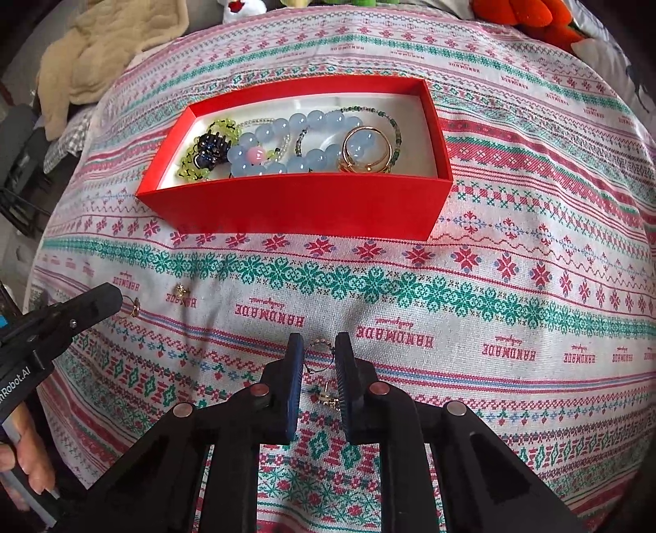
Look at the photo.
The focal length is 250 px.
1. What's the camera depth reading for the spot at (247, 194), in inches? Round it. Format: JSON
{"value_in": 5}
2. Camera-to-spot at (279, 62) range, in inches? Round it. Format: JSON
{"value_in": 9}
3. How far back from the lens is the spot at (316, 114), in inches? Round it. Format: JSON
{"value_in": 5}
4. The spot at (460, 250) is how far from the camera, in inches? Round it. Format: JSON
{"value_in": 5}
5. Would the spot at (338, 418) be farther from the viewpoint than the spot at (162, 451)? Format: JSON
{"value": true}
